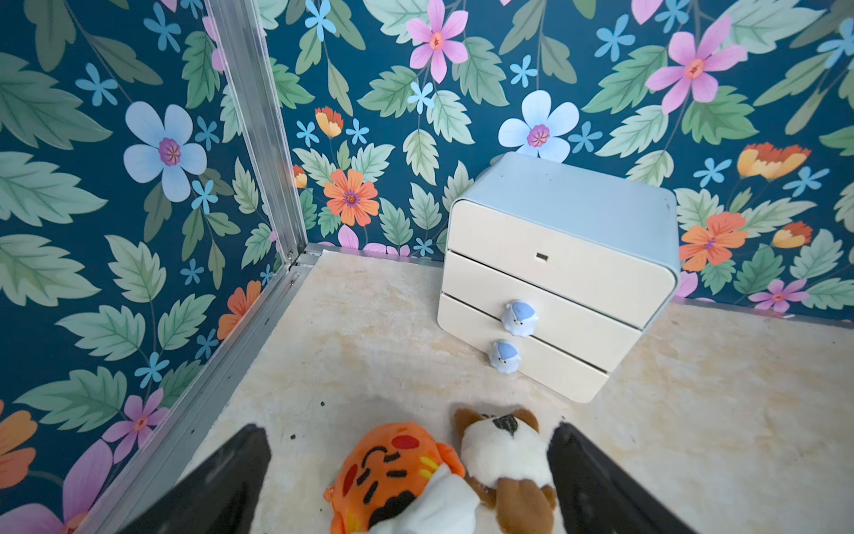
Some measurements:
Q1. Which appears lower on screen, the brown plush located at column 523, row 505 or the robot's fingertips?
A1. The brown plush located at column 523, row 505

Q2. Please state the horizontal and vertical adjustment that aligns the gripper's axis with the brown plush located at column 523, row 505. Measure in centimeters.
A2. Right by 7.7 cm, down by 14.5 cm

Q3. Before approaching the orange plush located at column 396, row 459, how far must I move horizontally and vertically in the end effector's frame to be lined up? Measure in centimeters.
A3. Left by 1.2 cm, down by 11.9 cm

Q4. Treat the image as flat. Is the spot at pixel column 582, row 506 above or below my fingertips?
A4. Below

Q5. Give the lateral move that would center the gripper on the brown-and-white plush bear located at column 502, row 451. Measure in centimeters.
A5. Right by 7.0 cm

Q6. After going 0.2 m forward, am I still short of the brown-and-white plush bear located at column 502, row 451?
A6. No

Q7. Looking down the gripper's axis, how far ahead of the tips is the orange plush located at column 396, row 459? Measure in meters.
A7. 0.068 m

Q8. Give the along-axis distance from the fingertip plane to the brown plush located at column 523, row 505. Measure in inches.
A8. 2.1 in

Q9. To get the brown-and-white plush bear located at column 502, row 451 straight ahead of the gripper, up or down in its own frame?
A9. Down

